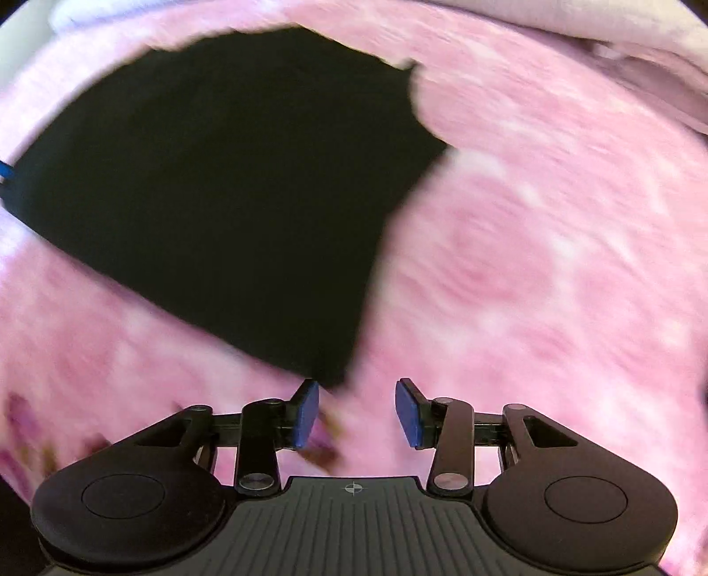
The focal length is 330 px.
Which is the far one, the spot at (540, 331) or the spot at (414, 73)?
spot at (414, 73)
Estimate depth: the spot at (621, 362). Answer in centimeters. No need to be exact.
20
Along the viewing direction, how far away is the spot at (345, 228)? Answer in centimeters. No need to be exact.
22
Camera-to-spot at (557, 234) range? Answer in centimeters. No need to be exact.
24
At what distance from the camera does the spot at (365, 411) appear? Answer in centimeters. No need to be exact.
19
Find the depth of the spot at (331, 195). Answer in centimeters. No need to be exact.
23
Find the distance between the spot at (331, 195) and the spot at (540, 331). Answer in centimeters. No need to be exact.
18
